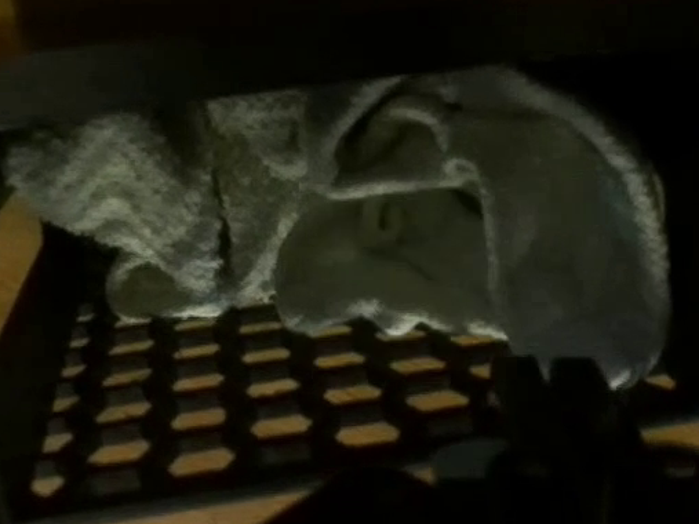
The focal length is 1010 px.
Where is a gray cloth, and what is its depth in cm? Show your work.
Position in the image: (578, 240)
Edges: (6, 150), (668, 243)
Apparent size = sqrt((668 - 6)**2 + (243 - 150)**2) = 669 px
Real size ~ 12.4 cm
Depth = focal length * real size / apparent size = 1010 * 12.4 / 669 = 18.7 cm
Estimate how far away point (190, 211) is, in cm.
20.9
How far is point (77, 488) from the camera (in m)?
0.168
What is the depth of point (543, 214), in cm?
19.2
